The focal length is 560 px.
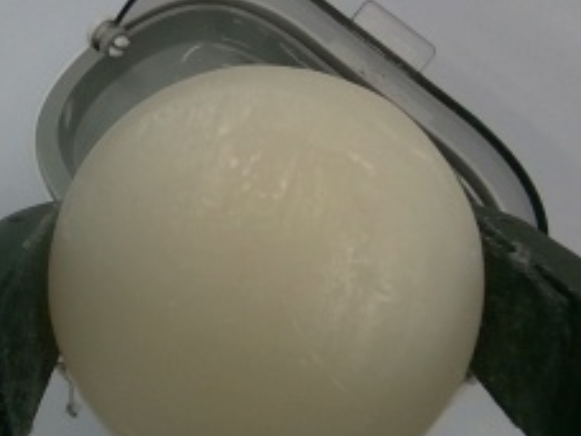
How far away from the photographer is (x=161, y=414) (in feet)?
0.250

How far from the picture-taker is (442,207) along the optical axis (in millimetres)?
82

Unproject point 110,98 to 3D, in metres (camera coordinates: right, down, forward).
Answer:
(-0.051, -0.034, 0.151)

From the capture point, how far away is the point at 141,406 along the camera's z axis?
0.251 feet

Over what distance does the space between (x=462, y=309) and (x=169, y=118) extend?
50mm

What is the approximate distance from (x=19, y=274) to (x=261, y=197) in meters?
0.035

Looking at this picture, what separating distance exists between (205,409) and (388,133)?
0.046 metres

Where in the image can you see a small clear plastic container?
[383,44]

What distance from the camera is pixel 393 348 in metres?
0.078

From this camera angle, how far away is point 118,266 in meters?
0.076

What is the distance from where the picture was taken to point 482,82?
194 mm

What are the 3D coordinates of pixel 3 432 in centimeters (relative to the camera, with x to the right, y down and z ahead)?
(-3.6, 2.7, 6.5)

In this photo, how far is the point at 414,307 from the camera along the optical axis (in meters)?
0.079

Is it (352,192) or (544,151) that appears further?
(544,151)

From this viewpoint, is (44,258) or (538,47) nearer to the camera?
(44,258)

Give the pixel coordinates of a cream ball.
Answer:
(266, 279)

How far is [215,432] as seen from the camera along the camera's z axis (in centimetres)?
7.6

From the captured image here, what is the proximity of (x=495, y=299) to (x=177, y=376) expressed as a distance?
0.048 meters
